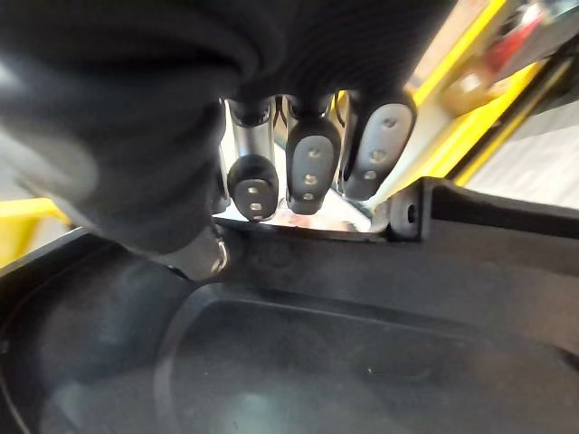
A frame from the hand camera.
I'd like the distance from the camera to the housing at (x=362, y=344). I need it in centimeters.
approx. 13.3 centimeters
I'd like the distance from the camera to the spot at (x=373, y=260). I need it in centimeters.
approx. 12.9 centimeters
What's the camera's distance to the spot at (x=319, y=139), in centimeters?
approx. 8.4 centimeters
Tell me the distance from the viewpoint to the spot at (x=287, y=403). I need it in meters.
approx. 0.127 meters
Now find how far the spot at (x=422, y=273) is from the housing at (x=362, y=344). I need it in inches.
approx. 1.8 inches
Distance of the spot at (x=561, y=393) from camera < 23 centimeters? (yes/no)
yes
